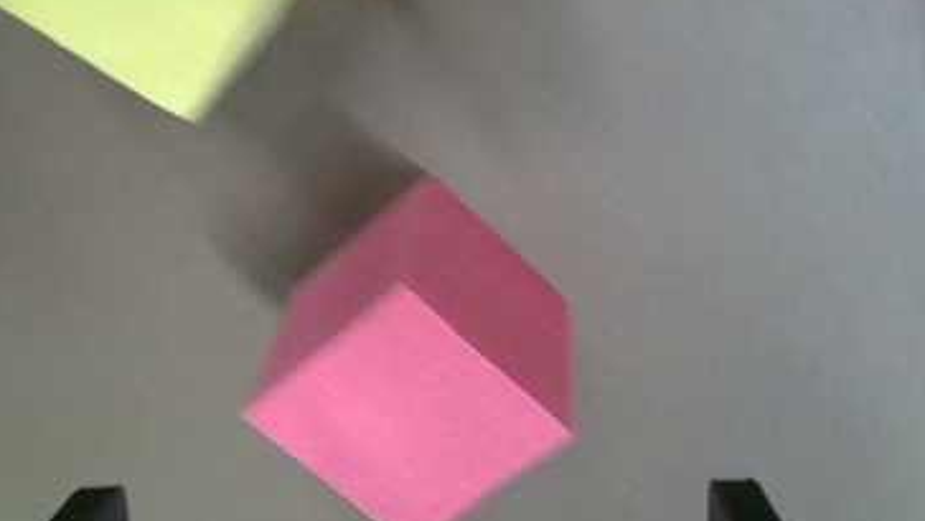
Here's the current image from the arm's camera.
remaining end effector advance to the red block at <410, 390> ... 8.0 centimeters
